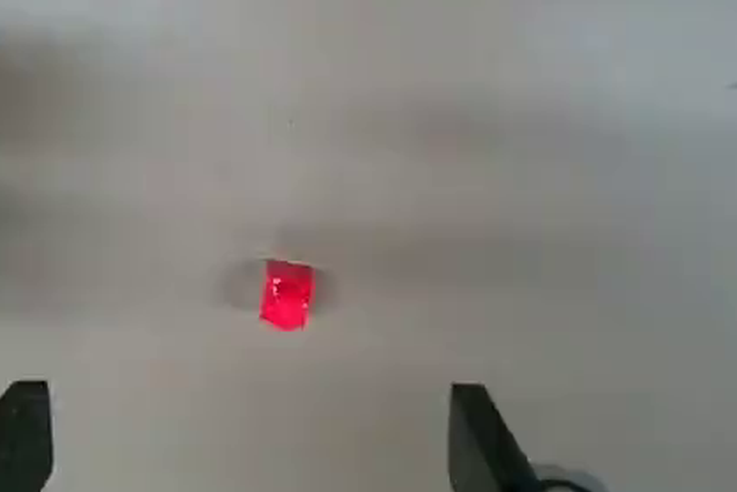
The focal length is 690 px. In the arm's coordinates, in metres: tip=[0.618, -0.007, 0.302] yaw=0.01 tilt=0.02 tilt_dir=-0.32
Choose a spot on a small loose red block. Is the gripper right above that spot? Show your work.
Small loose red block: at (288, 293)
Going straight down, the gripper lands at: (277, 187)
Error right in the picture ≈ 0.007 m
Error up in the picture ≈ -0.060 m
Picture right, in the arm's axes = (cos(yaw), sin(yaw)) = (cos(0.01), sin(0.01)) = (1.000, 0.010)
Picture up, in the arm's axes = (-sin(yaw), cos(yaw)) = (-0.010, 1.000)
Move = error right × picture right + error up × picture up = 0.007 × (1.000, 0.010) + (-0.060) × (-0.010, 1.000) = (0.008, -0.060) m
Goal = tip + move = (0.618, -0.007) + (0.008, -0.060) = (0.626, -0.067) m
Distance to move = √(0.008² + (-0.060)²) = 0.061 m
Lined up (within 0.02 m)? 0.061 ≥ 0.02, so no
